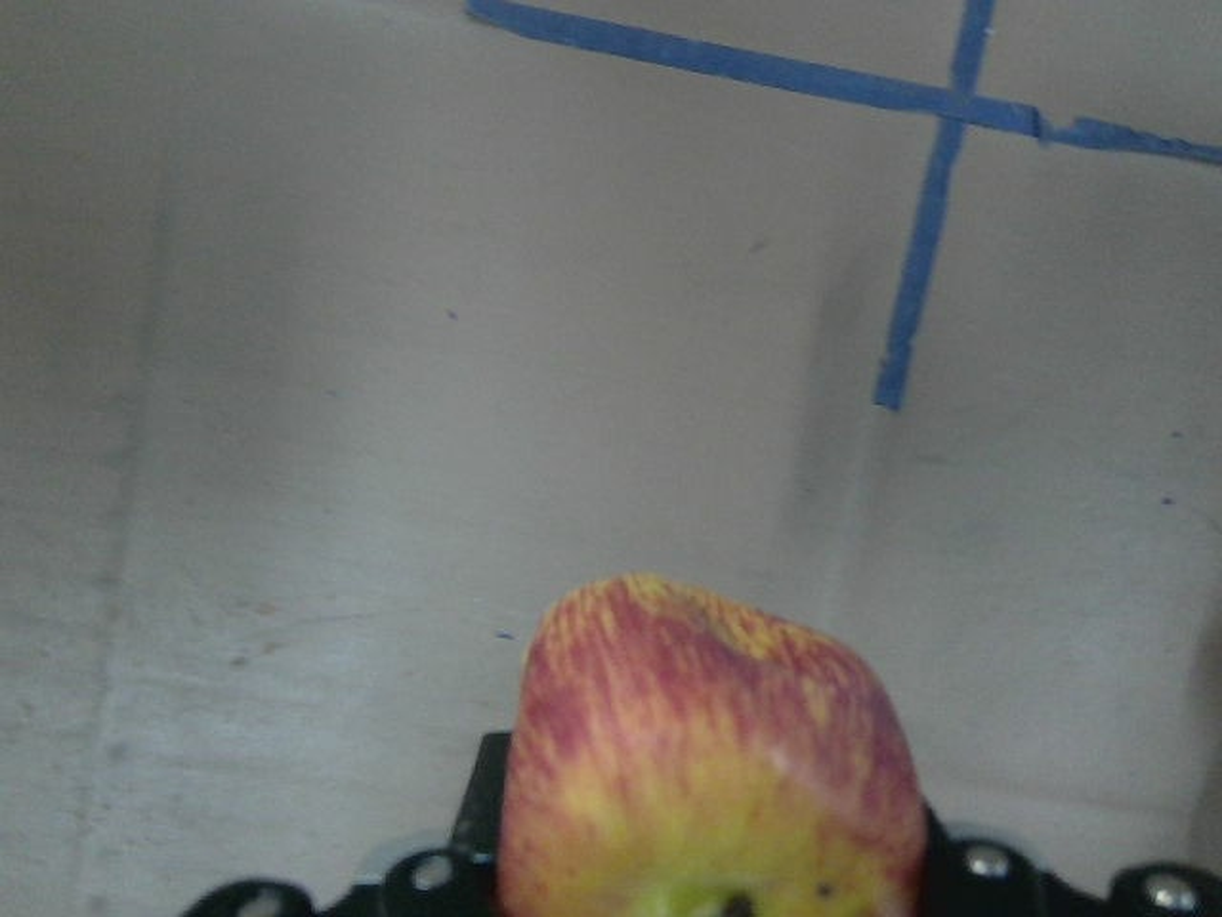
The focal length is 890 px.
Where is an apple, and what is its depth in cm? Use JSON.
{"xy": [711, 765], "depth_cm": 11.4}
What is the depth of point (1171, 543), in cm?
32.2
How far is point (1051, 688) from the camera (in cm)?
32.7
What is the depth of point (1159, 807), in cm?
33.4
